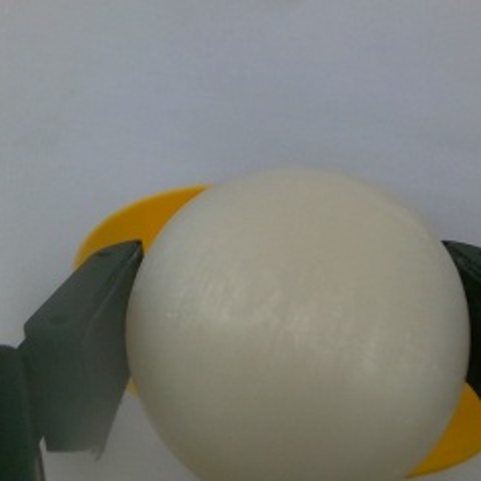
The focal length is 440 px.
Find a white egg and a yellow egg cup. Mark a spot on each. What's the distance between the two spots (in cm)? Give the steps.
White egg: pixel (297, 325), depth ≈ 6.9 cm
Yellow egg cup: pixel (139, 221), depth ≈ 14.4 cm
Offset in the image plane ≈ 4.9 cm
Depth offset = 14.4 − 6.9 = 7.5 cm
Distance = √(offset in the image plane² + depth offset²) = √(4.9² + 7.5²) = 9.0 cm
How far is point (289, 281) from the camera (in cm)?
7.2
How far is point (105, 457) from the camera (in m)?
0.162
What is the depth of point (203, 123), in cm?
22.8
